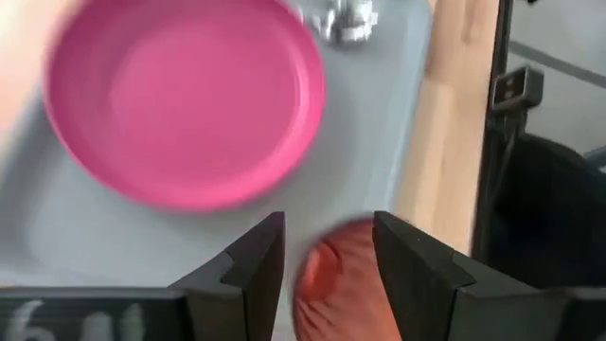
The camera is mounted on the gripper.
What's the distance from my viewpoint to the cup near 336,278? 288 mm
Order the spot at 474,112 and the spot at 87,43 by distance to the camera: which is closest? The spot at 87,43
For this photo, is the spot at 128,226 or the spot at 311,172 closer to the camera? The spot at 128,226
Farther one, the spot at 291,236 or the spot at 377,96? The spot at 377,96
